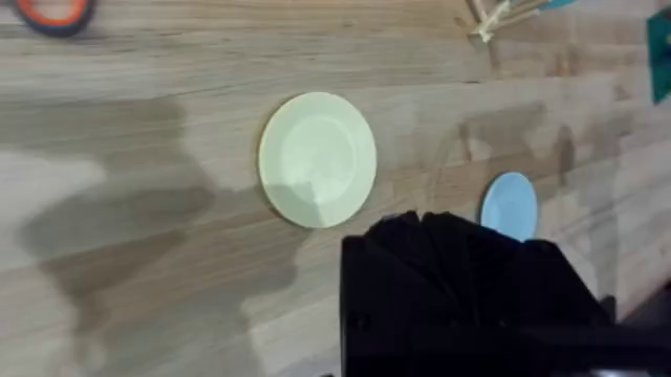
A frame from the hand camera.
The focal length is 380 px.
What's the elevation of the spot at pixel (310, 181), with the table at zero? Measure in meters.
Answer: 0.000 m
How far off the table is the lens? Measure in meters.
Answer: 0.286 m
